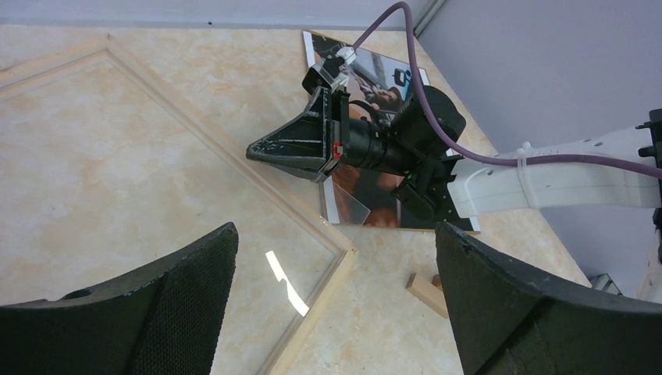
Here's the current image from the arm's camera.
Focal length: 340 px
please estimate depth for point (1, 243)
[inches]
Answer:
12.0in, roughly.
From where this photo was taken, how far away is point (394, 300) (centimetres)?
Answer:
Approximately 45.9cm.
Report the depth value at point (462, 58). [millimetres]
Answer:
829mm, roughly.
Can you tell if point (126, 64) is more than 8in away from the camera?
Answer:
yes
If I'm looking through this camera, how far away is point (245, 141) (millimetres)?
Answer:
I'd say 474mm.
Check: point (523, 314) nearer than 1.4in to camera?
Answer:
no
